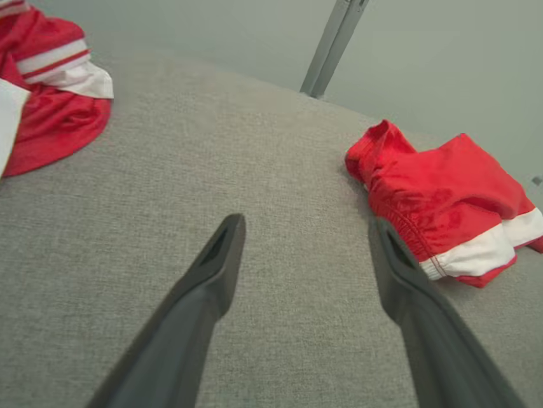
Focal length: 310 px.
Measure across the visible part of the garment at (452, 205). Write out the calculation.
True span ≈ 17.1 cm
Edge pixels: (379, 123), (507, 267)
Span in the image = √((507 - 379)² + (267 - 123)²) = 193 px
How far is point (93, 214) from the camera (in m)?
0.185
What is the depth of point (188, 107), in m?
0.296
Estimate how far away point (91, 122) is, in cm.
22.6
